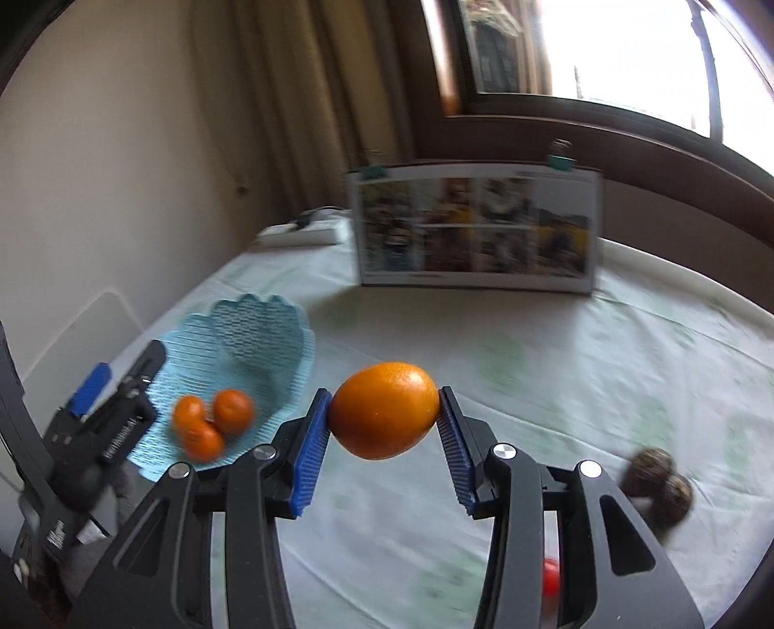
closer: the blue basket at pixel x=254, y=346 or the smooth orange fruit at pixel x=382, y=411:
The smooth orange fruit.
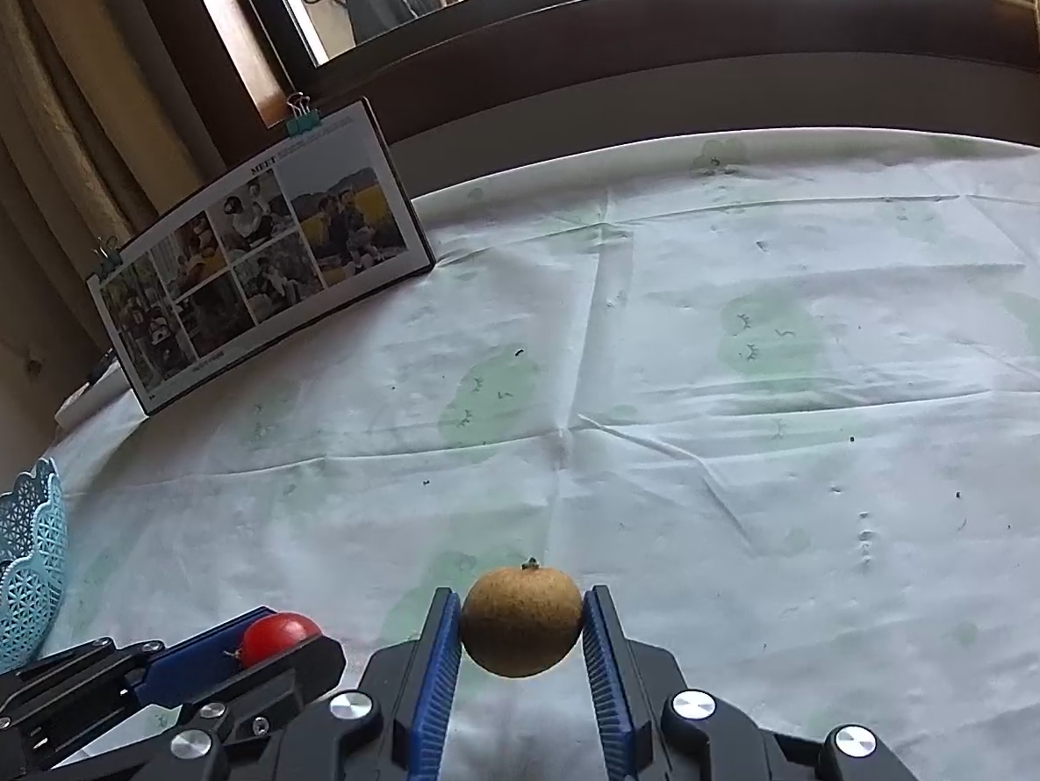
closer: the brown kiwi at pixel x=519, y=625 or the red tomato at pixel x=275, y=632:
The brown kiwi.
